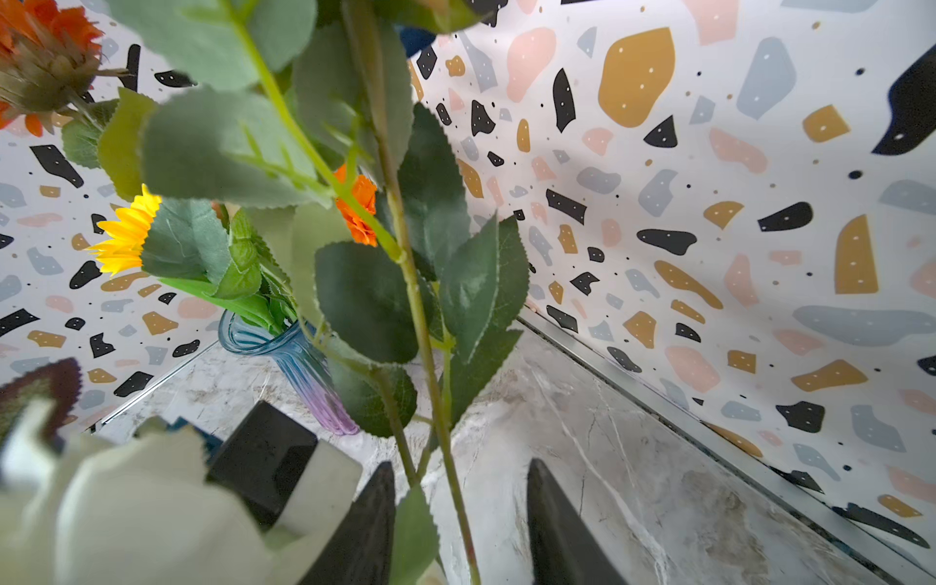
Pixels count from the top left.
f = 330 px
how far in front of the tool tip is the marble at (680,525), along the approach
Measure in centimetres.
13.9 centimetres ahead.
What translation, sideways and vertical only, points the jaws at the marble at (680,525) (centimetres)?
The move is 22.3 centimetres right and 26.2 centimetres down.
